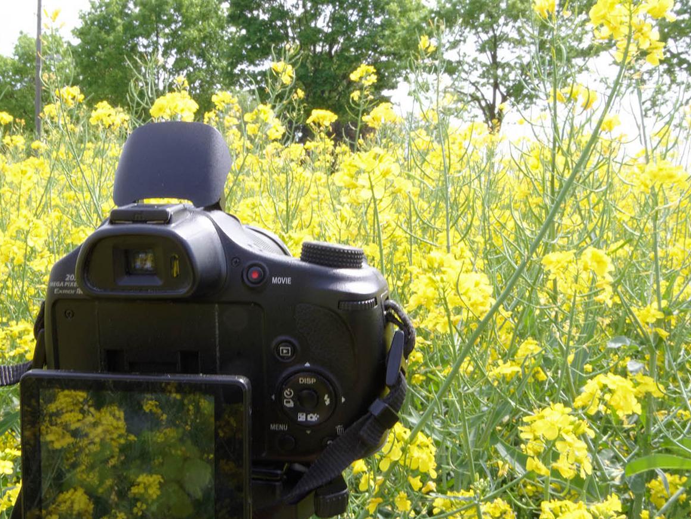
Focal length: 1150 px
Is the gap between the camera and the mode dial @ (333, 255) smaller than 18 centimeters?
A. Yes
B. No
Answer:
B
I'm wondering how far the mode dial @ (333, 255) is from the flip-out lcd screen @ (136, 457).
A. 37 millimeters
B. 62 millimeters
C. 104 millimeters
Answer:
C
